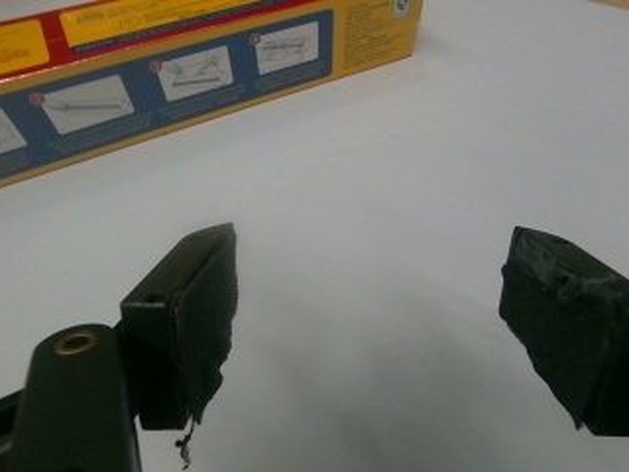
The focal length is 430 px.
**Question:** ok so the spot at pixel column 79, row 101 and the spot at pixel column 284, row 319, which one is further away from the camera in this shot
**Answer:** The spot at pixel column 79, row 101, it's more distant.

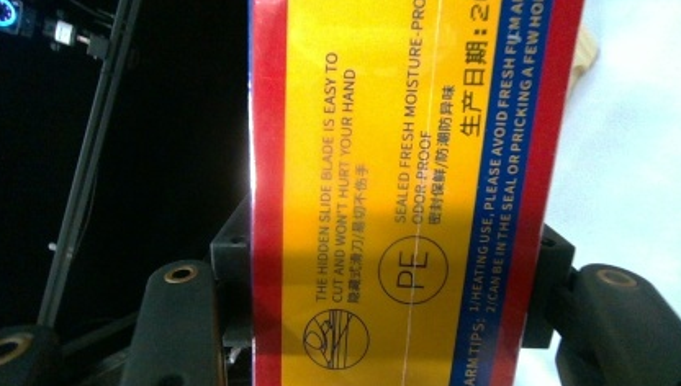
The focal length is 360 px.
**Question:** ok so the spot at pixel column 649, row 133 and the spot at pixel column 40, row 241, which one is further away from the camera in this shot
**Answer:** The spot at pixel column 40, row 241, it's more distant.

